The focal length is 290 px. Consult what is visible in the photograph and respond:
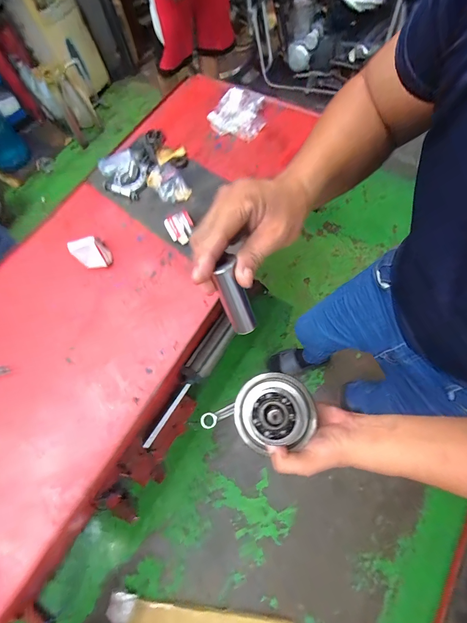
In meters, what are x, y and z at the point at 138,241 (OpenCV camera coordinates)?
(-0.274, -0.203, 0.836)

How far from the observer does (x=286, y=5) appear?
1602 millimetres

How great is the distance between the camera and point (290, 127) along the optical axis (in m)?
0.908

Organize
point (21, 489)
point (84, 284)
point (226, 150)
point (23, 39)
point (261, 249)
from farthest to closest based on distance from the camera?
point (23, 39)
point (226, 150)
point (84, 284)
point (21, 489)
point (261, 249)

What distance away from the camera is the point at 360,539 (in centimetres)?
104.8

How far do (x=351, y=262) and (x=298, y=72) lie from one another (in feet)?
3.914

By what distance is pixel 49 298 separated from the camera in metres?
0.753

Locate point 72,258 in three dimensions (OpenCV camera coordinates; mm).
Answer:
(-423, -140, 765)

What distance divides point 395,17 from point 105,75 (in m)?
1.886

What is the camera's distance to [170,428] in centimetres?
119.6

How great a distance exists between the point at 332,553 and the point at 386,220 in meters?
1.425

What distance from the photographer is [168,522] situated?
1.127 metres

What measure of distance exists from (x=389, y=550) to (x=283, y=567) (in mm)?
384

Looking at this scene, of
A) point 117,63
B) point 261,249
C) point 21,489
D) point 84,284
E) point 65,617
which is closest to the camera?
point 261,249

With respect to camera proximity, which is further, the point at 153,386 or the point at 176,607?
the point at 176,607

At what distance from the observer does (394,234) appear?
1.436m

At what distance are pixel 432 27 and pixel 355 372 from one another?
3.781 feet

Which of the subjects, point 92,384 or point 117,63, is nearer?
point 92,384

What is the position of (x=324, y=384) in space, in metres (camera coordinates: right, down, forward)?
(0.391, 0.315, 1.247)

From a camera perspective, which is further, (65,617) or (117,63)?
(117,63)

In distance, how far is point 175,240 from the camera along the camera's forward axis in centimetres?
79.1

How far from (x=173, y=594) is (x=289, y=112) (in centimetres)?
169.1

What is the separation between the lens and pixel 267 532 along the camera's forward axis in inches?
42.50
